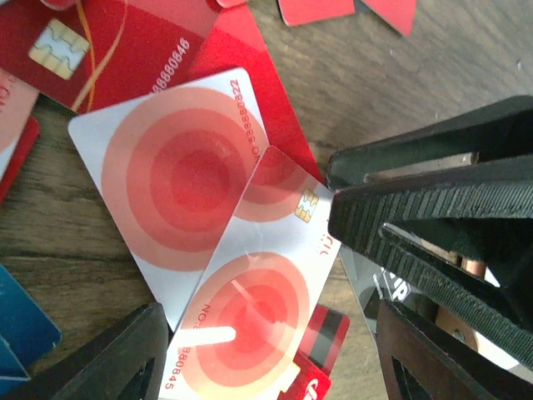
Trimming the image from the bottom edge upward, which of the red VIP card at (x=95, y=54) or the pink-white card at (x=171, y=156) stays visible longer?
the red VIP card

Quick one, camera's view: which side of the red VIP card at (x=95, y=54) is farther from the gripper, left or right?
left

